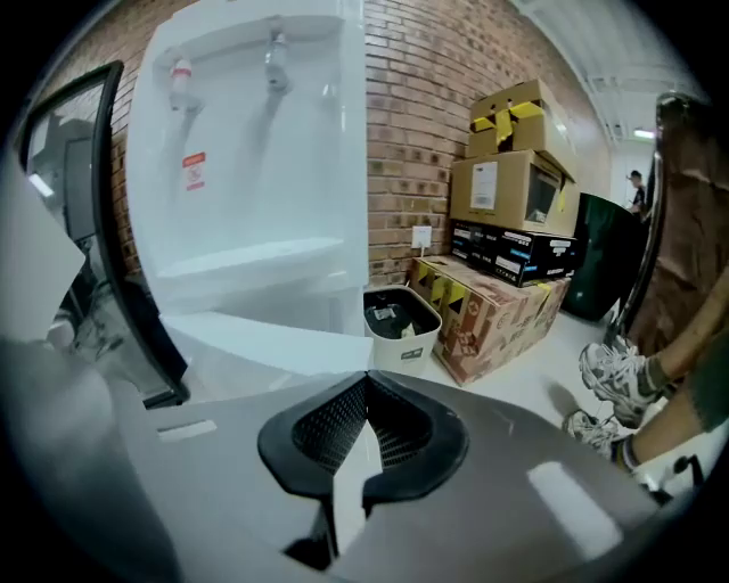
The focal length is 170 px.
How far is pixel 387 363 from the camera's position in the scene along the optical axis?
39.2 centimetres

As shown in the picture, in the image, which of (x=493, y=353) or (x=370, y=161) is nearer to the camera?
(x=493, y=353)

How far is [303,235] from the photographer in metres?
0.181

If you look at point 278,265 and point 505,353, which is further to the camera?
point 505,353

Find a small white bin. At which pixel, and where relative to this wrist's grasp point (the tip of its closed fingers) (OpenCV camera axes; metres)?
(400, 323), offset (0.112, 0.060, 0.422)

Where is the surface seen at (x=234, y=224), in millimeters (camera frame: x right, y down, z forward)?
(-151, -72, 160)

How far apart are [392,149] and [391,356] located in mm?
657

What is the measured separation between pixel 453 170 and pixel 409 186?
0.678 ft

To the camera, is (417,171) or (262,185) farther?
(417,171)

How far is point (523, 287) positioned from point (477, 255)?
20.7 centimetres

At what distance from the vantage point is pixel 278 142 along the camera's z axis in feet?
0.453

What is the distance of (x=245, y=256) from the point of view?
155 millimetres

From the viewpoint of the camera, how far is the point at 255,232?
0.171 m

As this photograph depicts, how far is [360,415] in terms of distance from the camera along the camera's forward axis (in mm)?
93

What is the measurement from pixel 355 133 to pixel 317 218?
98 mm

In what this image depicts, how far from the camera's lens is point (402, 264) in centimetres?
70.4

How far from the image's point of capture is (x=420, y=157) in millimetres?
533

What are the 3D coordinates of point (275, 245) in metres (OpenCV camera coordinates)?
(-0.102, -0.047, 0.173)
